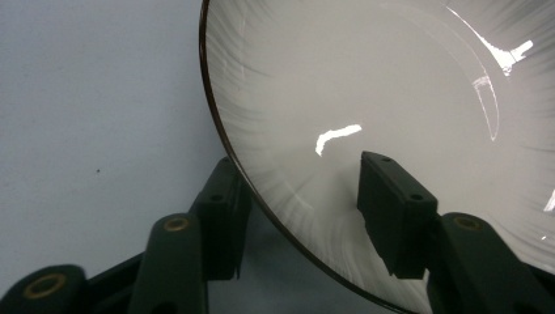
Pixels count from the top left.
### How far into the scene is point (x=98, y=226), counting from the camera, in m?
0.092

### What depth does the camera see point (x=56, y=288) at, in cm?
4.7

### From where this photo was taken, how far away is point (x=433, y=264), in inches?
2.6

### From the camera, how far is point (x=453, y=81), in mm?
143

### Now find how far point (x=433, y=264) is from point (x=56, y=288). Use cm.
7.6

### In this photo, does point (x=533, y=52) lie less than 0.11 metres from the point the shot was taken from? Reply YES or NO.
NO

